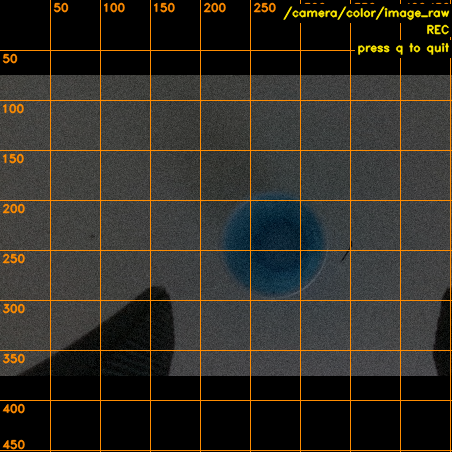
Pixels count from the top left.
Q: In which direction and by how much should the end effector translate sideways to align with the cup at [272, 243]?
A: 0.016 metres to the left.
